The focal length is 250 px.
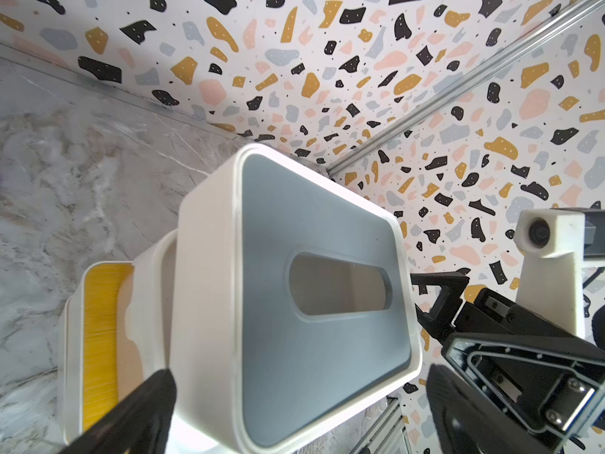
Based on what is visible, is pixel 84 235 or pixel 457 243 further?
pixel 457 243

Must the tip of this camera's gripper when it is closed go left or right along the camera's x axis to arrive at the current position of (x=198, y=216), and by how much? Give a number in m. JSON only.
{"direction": "left", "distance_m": 0.052}

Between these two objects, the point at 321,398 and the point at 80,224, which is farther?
the point at 80,224

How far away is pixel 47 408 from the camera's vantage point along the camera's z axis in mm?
269

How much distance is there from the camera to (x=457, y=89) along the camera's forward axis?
2.183 ft

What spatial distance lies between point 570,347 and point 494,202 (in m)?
0.599

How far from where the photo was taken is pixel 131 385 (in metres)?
0.152

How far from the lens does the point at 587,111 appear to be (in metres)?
0.536

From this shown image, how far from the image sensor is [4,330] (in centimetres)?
26.7

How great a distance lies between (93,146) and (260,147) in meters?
0.395

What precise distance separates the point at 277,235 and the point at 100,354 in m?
0.158

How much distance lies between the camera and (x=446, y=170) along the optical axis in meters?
0.693

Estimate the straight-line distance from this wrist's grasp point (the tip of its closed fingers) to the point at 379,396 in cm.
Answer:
8.2

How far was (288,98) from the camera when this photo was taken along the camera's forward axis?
22.65 inches

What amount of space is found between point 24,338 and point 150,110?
14.78 inches

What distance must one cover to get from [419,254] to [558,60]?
495 millimetres

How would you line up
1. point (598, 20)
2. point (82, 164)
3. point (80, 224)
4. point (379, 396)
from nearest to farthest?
point (379, 396)
point (80, 224)
point (82, 164)
point (598, 20)

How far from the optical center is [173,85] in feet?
1.559

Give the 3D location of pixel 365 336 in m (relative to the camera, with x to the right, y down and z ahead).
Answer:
(0.038, 0.064, 0.154)

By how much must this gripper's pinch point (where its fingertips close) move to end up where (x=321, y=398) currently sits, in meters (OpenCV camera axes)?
(0.008, 0.021, 0.023)

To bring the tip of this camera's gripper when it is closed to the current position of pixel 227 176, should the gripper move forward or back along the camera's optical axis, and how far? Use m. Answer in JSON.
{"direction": "forward", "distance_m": 0.024}

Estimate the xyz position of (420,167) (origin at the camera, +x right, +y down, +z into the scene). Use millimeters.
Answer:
(338, -158, 734)

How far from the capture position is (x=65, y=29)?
35.1 cm

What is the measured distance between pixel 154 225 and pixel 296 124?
413 mm

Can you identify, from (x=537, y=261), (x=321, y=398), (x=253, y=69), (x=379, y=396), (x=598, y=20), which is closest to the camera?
(x=321, y=398)

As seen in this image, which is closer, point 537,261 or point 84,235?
point 537,261

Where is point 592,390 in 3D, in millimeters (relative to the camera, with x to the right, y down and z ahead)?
(151, 79, 128)
